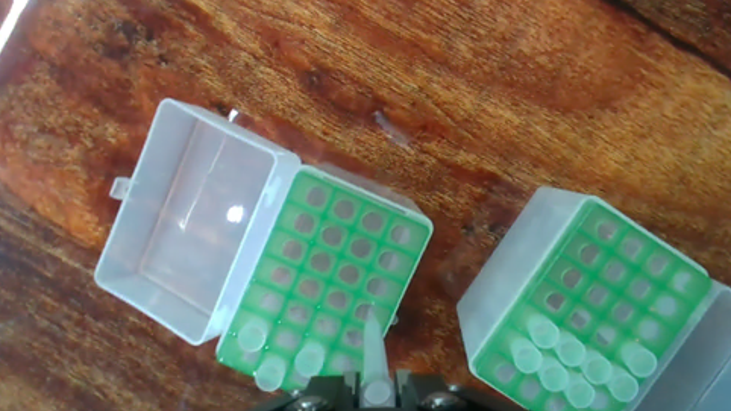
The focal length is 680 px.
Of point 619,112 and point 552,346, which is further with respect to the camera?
point 619,112

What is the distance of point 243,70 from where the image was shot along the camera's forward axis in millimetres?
510

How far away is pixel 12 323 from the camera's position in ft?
1.77

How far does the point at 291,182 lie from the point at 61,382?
0.29 metres

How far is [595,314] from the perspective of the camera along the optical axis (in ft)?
1.28

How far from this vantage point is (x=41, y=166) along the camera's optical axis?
20.58 inches

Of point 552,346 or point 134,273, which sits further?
point 134,273

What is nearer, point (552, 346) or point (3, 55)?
point (552, 346)

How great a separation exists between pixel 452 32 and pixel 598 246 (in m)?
0.20

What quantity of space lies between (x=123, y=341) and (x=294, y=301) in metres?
0.21

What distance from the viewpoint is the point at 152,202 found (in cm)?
46.3

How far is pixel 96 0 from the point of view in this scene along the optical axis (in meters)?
0.51

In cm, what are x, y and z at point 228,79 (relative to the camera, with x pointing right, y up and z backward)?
(-10.2, 9.3, -51.1)

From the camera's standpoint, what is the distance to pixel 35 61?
514mm

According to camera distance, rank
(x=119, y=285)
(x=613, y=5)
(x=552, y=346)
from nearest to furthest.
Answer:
(x=552, y=346), (x=119, y=285), (x=613, y=5)

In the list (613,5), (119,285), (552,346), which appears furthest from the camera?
(613,5)

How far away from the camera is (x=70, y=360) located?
0.54 metres

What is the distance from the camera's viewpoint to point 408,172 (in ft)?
1.70

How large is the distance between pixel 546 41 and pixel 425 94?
9.7cm

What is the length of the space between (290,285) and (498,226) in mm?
195

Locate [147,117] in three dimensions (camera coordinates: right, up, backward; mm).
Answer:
(-162, 66, -516)

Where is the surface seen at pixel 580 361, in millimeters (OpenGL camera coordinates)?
(119, -87, -379)

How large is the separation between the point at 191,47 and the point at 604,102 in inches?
12.15
